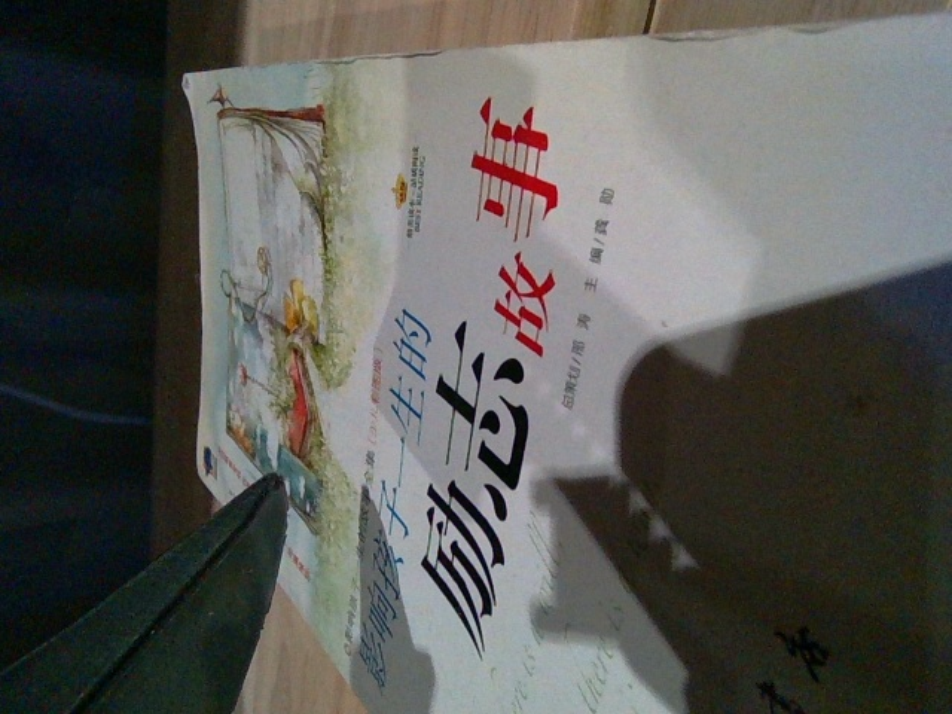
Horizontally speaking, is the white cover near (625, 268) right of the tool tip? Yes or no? Yes.
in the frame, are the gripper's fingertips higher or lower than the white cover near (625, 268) Lower.
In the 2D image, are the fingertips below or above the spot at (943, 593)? Above.
